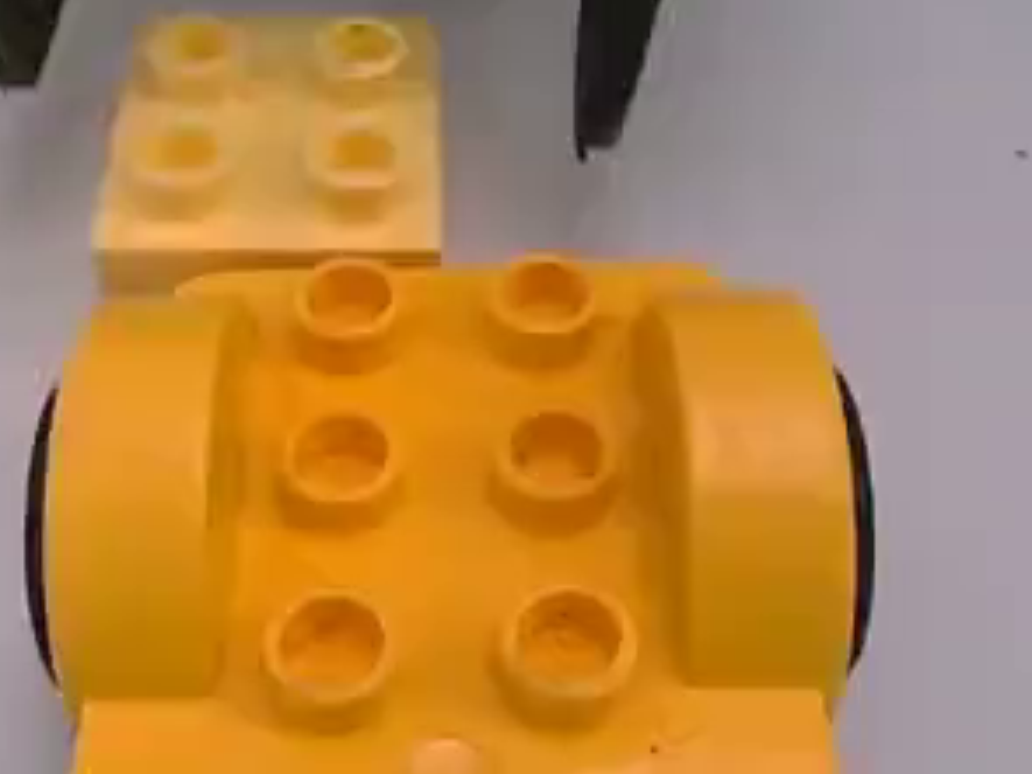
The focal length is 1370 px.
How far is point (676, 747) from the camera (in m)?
0.091
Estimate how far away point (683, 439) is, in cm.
9.5
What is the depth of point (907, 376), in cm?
14.4
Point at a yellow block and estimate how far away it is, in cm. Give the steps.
Pixel: (274, 138)
Opposite edges: (110, 155), (439, 155)
Apparent span = 439 − 110 = 329 px
Actual span ≈ 3.1 cm
Depth = focal length × actual span ÷ apparent span = 1370 × 3.1 ÷ 329 = 12.9 cm
